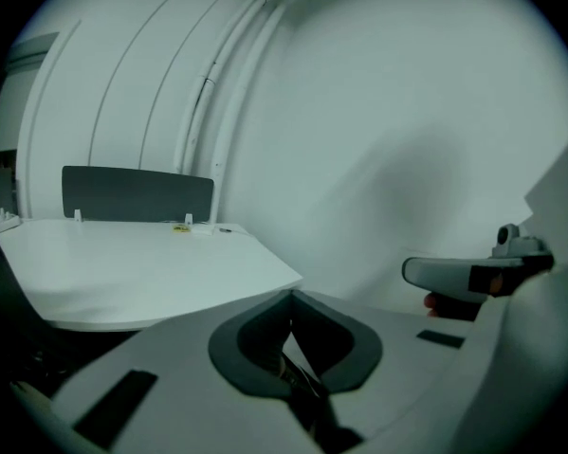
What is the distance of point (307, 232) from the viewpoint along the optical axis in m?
0.630

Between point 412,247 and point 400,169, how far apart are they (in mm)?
245

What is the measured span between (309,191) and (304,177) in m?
0.078

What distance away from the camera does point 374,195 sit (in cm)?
41.7

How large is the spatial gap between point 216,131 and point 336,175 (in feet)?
2.413

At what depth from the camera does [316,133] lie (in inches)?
22.84

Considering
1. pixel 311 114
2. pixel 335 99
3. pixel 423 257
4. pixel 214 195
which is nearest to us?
pixel 423 257

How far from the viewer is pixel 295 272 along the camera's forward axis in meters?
0.518

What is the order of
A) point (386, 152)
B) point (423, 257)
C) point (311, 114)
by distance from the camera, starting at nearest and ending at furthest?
point (423, 257) < point (386, 152) < point (311, 114)

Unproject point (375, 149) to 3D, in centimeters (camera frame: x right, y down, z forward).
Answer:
(31.5, -26.7, 40.0)

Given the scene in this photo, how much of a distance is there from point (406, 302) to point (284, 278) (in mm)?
404

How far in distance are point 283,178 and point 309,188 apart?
0.639 ft

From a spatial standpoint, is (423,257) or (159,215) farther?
(159,215)

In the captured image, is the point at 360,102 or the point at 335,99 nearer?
the point at 360,102

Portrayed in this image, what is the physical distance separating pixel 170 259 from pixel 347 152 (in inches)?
29.06

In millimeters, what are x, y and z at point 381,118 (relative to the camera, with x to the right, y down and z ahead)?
(345, -385, 368)

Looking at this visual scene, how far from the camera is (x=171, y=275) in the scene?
34.1cm

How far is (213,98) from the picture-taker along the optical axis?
61.6 cm

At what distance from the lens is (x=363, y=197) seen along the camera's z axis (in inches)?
17.49

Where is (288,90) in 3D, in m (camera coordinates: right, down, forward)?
(0.020, -0.885, 0.707)

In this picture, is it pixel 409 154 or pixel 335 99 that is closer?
pixel 409 154

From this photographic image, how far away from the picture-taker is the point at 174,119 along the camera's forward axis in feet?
1.785

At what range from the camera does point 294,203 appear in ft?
2.253
